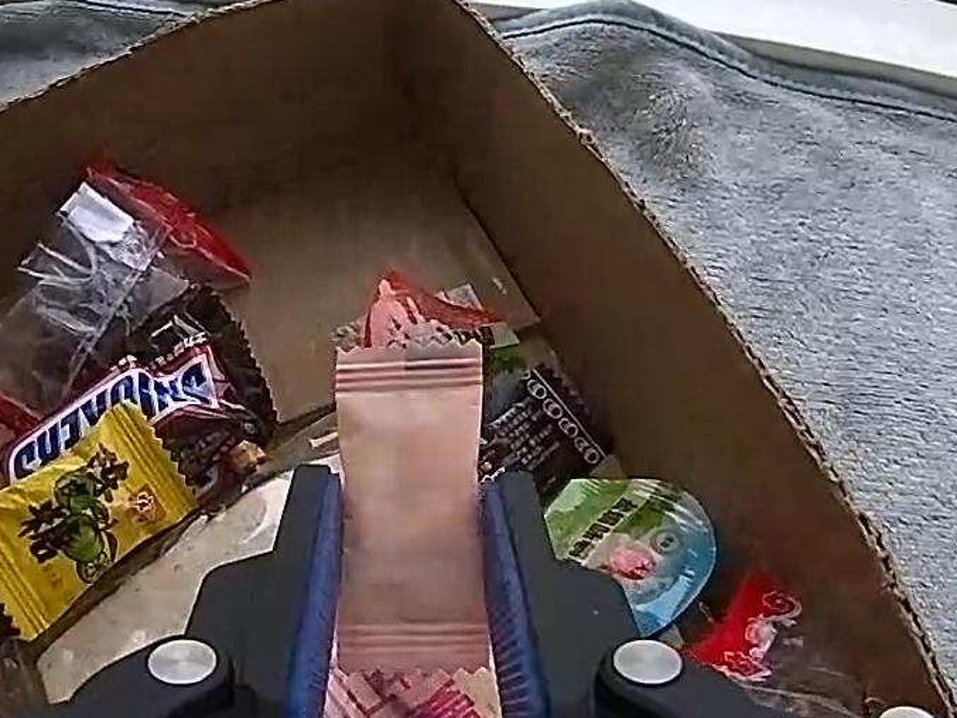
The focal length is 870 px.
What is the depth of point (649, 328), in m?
0.18
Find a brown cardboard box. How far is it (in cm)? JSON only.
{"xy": [352, 132], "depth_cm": 26.3}
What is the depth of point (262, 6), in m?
0.23
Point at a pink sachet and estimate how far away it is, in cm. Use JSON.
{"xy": [407, 406], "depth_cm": 12.6}
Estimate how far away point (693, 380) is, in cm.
16.9
